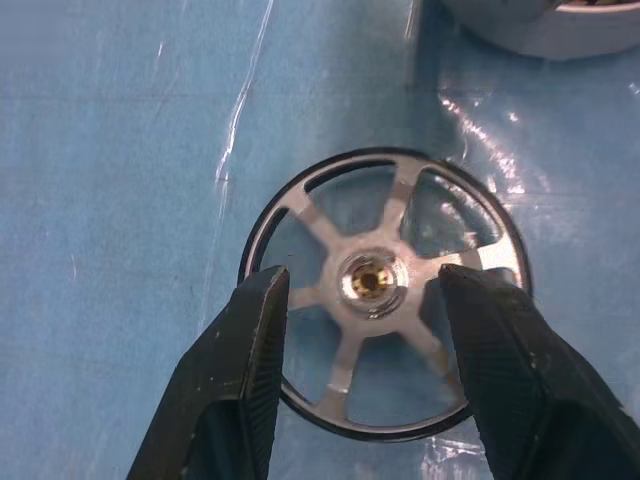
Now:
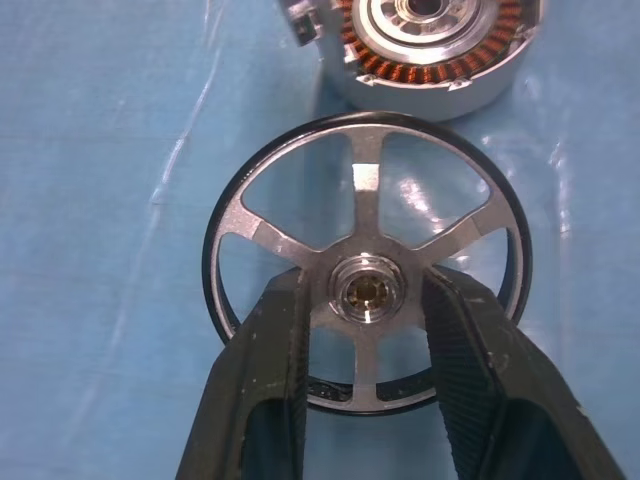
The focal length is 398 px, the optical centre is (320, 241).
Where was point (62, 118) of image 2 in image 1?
[91, 71]
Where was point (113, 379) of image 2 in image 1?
hidden
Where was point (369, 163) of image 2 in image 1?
moved
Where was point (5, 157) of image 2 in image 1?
[35, 125]
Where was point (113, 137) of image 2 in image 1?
[157, 93]
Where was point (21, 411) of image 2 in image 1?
[110, 416]
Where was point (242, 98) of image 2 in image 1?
[316, 31]
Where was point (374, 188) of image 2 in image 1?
moved
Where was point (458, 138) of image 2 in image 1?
moved
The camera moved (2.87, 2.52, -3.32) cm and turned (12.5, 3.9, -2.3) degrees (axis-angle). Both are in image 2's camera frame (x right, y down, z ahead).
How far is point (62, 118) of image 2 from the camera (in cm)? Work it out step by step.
Match in image 1: (91, 71)
Lens distortion: small
Corrected for the turn = (91, 71) rotated by (-12.5, -3.9, 2.3) degrees = (76, 153)
Disparity in y = 153 - 118 = 35 px
Pixels from centre = 153 - 241 = -88 px
Depth = (focal length * move down - pixels from centre * move ahead) / disparity = (398 * 2.52 - (-88) * (-3.32)) / 35 = (1002.96 - 292.16) / 35 = 710.8 / 35 = 20.3 cm
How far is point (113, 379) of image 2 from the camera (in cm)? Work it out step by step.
Match in image 1: hidden, so can't triangulate
Depth ≈ 16.0 cm
